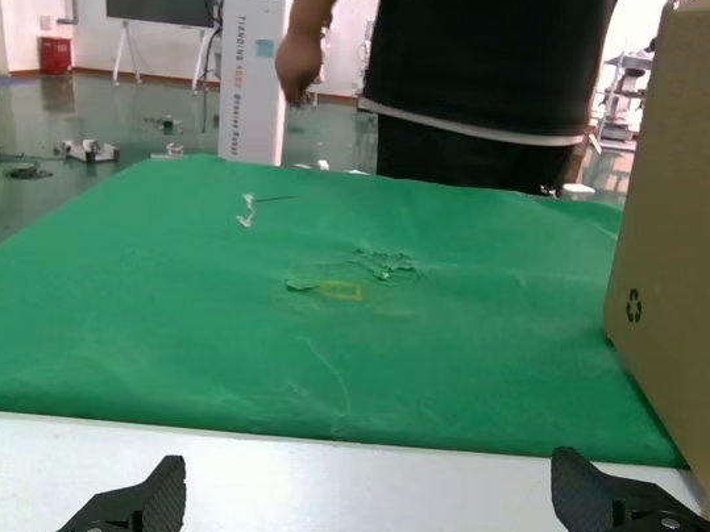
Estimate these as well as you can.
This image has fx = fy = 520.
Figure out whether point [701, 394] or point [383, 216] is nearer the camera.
Point [701, 394]

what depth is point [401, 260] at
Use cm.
53.7 cm

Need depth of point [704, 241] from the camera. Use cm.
29.6 cm

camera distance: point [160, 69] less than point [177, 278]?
No

